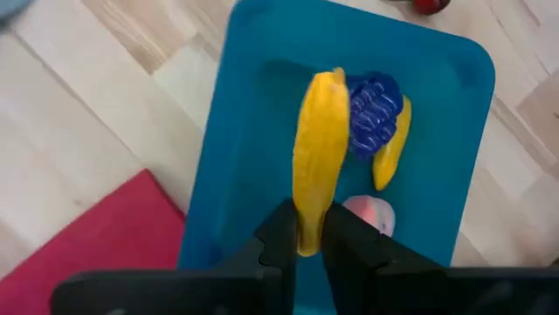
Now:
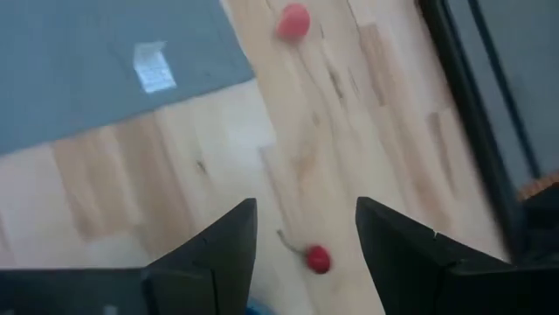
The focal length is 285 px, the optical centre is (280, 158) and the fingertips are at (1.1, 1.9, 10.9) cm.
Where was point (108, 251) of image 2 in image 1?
[178, 75]
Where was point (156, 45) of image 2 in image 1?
out of view
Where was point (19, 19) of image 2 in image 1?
out of view
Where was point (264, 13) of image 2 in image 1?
out of view
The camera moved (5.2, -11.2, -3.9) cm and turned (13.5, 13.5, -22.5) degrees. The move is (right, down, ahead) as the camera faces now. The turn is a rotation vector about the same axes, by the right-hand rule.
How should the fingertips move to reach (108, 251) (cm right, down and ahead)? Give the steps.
Match in image 1: (178, 75)
Lens distortion: small
With the camera's turn undone = (178, 75) rotated by (-13.5, -13.5, 22.5) degrees = (134, 91)
Shift in y = 91 − 251 = -160 px
Pixels from centre = 91 − 158 = -67 px
Depth = (focal length × move down − pixels from centre × move ahead) / shift = (285 × (-11.2) − (-67) × (-3.9)) / (-160) = (-3192 − 261.3) / (-160) = -3453.3 / (-160) = 21.6 cm
Right of the camera ≈ -13.2 cm
Down from the camera ≈ 7.1 cm
From the fingertips = (right, down, depth) − fingertips = (-13.2, 7.1, 21.6) − (1.1, 1.9, 10.9) = (-14.3, 5.2, 10.7) cm
Between the fingers? no
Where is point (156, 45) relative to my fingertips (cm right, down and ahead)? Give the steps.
Match in image 1: out of view, so can't triangulate
Depth ≈ 24.6 cm
Right of the camera ≈ -10.8 cm
Down from the camera ≈ -9.9 cm
From the fingertips = (right, down, depth) − fingertips = (-10.8, -9.9, 24.6) − (1.1, 1.9, 10.9) = (-11.9, -11.8, 13.7) cm
Between the fingers? no
